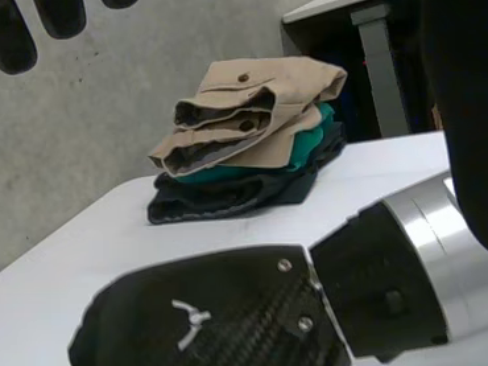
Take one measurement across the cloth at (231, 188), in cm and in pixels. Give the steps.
Real size ≈ 27.1 cm
Edge pixels: (148, 213), (334, 158)
Size in the image = √((334 − 148)² + (213 − 158)²) = 194 px
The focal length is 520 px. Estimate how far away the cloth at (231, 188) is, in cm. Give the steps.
Distance from the camera = focal length × real size ÷ size in the image = 520 × 27.1 ÷ 194 = 72.6 cm
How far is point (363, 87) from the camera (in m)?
1.978
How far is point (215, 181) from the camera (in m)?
0.672
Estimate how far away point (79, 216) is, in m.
0.903
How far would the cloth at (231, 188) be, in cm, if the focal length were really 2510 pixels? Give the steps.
Distance from the camera = focal length × real size ÷ size in the image = 2510 × 27.1 ÷ 194 = 350.6 cm
